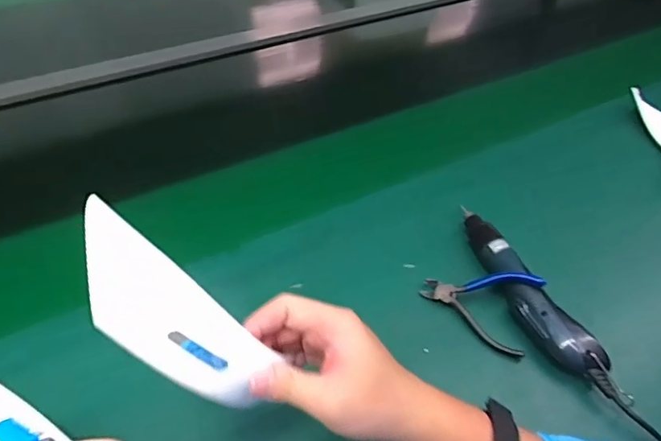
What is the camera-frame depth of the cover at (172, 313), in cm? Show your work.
Edges: (85, 251), (258, 402)
Real size across the line of sight ≈ 13.1 cm
Apparent size = √((258 - 85)² + (402 - 251)²) = 230 px
Focal length ≈ 500 px
Depth = focal length · real size / apparent size = 500 · 13.1 / 230 = 28.5 cm
